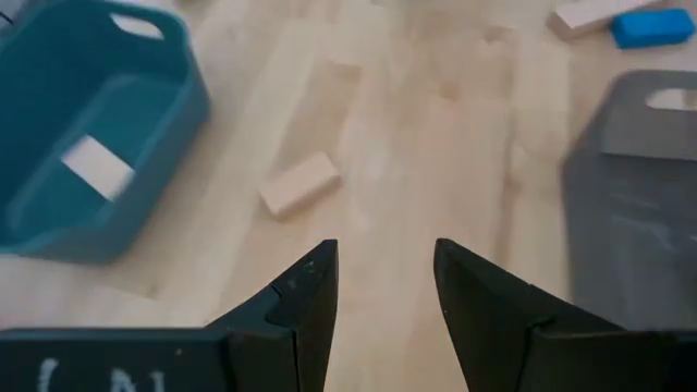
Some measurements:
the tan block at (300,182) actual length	6.1 centimeters.
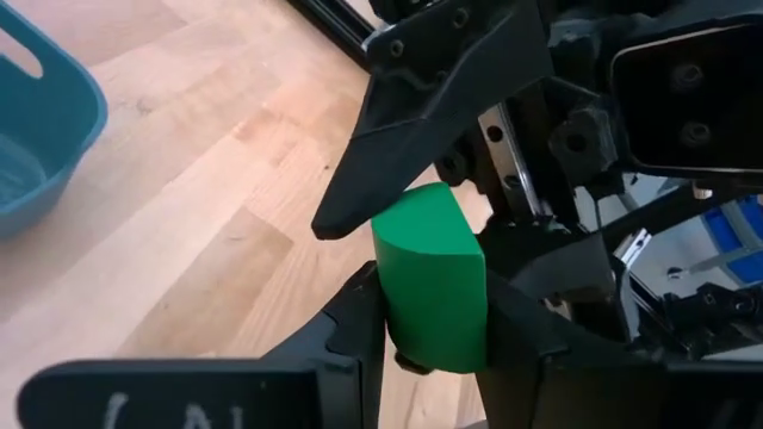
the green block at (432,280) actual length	4.8 centimeters.
